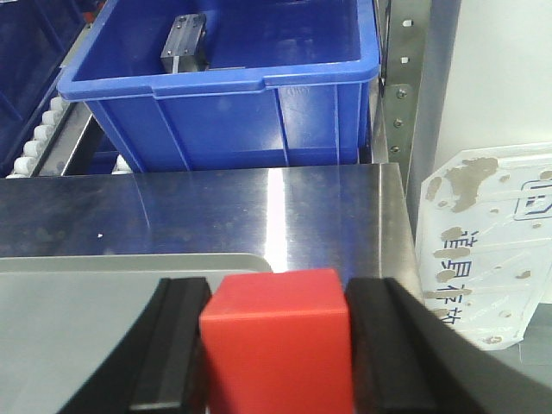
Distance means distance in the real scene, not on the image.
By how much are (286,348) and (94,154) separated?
2.178 feet

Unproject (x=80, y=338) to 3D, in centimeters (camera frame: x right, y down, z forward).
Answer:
(-18.5, 13.4, 40.3)

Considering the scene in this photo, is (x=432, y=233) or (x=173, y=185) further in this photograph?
(x=432, y=233)

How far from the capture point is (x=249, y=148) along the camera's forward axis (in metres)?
0.55

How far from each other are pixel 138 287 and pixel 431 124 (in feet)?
1.92

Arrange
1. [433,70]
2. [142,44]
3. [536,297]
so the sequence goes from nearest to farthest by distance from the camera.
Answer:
[142,44] < [433,70] < [536,297]

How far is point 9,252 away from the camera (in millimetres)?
500

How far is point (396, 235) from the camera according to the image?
447 mm

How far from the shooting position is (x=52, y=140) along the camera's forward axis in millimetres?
723

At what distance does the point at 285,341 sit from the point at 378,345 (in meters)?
0.02

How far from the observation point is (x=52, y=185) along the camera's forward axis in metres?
0.58

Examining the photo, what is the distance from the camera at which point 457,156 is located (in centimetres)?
77.5

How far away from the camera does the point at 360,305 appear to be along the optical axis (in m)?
0.10

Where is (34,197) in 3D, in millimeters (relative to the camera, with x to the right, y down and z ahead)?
(-323, 3, 570)

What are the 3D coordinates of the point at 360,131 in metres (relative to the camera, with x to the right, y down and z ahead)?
(0.101, -0.079, 0.538)

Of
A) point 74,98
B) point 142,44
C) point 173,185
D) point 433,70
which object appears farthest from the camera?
point 433,70

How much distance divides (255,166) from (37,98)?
1.531ft

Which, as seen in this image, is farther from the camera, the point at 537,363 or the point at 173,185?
the point at 537,363

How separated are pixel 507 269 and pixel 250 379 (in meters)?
1.03

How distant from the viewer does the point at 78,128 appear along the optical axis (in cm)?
67.5

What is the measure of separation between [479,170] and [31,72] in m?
0.82

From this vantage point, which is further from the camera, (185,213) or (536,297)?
(536,297)

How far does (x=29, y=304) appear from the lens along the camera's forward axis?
17.20 inches
